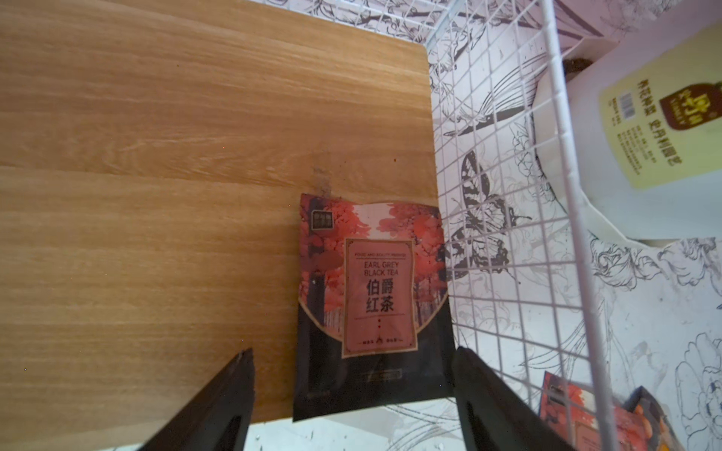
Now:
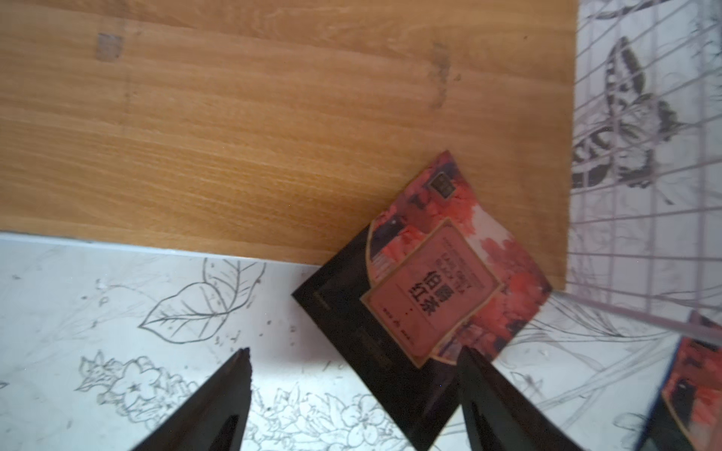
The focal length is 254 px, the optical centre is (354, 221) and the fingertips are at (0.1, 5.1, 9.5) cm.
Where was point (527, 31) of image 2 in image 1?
[395, 155]
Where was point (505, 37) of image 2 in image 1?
[378, 160]
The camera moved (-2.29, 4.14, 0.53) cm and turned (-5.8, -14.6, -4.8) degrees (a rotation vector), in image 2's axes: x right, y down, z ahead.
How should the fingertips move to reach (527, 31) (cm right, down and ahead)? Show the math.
In image 1: (395, 155)
Lens distortion: small
Corrected for the turn = (395, 155) rotated by (5.8, 14.6, 4.8) degrees = (476, 127)
Shift in y = 127 − 31 = 96 px
Pixels from centre = 127 − 221 = -94 px
Depth = (focal length × move down − pixels from centre × move ahead) / shift = (254 × 4.14 − (-94) × 0.53) / 96 = (1051.56 − (-49.82)) / 96 = 1101.38 / 96 = 11.5 cm
Right of the camera ≈ 7.9 cm
Down from the camera ≈ -8.0 cm
Offset = (right, down, depth) − fingertips = (7.9, -8.0, 11.5) − (0.1, 5.1, 9.5) = (7.8, -13.1, 2.0) cm
Is that point where the fingertips would close? no
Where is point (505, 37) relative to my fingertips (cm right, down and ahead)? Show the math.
In image 1: (378, 160)
Lens distortion: small
Corrected for the turn = (378, 160) rotated by (5.8, 14.6, 4.8) degrees = (455, 132)
Shift in y = 132 − 37 = 95 px
Pixels from centre = 132 − 221 = -89 px
Depth = (focal length × move down − pixels from centre × move ahead) / shift = (254 × 4.14 − (-89) × 0.53) / 95 = (1051.56 − (-47.17)) / 95 = 1098.73 / 95 = 11.6 cm
Right of the camera ≈ 7.0 cm
Down from the camera ≈ -7.9 cm
Offset = (right, down, depth) − fingertips = (7.0, -7.9, 11.6) − (0.1, 5.1, 9.5) = (6.9, -13.0, 2.1) cm
Is that point where the fingertips would close? no
